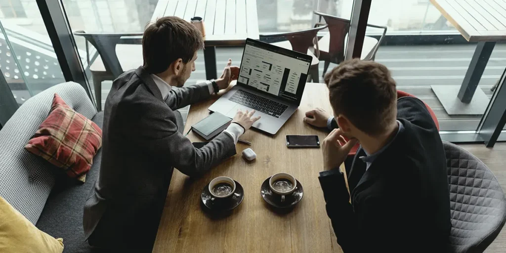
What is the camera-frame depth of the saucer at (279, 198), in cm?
131.3
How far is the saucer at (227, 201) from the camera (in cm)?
130.3
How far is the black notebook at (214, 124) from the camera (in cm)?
167.0
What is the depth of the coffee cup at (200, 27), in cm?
208.2
